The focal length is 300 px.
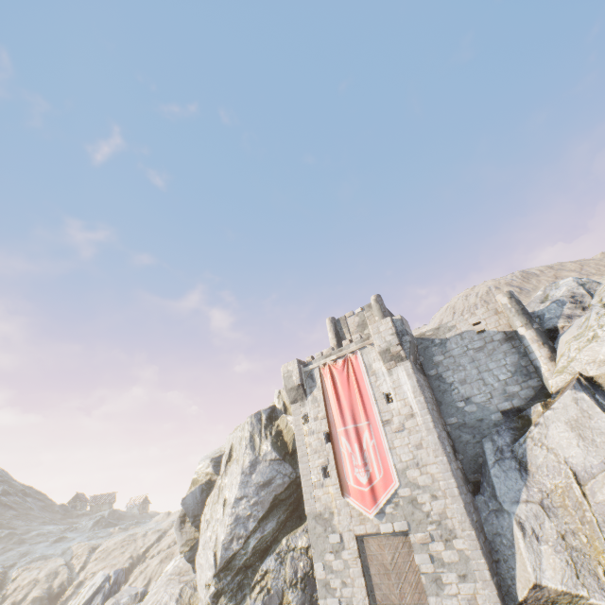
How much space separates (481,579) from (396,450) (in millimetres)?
5730

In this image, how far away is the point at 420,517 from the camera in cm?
1481

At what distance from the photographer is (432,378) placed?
1958 centimetres

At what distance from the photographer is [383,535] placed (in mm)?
15625

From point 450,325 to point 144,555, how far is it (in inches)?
2286

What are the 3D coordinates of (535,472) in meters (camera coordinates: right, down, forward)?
(10.74, 7.82, 13.94)

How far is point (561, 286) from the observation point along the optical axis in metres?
18.9

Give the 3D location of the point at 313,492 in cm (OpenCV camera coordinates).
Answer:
(66, 1157, 1838)

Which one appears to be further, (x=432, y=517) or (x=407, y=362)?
(x=407, y=362)

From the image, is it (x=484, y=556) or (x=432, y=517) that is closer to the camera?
(x=484, y=556)

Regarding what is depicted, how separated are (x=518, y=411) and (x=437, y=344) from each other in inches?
220

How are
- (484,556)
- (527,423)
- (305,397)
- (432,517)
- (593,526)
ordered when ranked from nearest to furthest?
(593,526)
(484,556)
(432,517)
(527,423)
(305,397)

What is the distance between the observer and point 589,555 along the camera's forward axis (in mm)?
11070

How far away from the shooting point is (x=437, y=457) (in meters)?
15.3

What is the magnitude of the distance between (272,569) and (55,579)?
45.7m

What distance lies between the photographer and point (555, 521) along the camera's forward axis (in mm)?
12312

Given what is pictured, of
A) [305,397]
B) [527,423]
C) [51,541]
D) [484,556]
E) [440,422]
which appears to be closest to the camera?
[484,556]

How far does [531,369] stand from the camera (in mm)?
16734

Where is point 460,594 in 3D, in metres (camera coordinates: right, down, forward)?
(6.80, 12.52, 12.98)

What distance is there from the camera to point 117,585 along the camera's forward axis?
100 ft

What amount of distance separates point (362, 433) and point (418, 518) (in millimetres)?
4680

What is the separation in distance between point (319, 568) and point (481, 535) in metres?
8.65

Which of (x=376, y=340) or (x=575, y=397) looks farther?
(x=376, y=340)
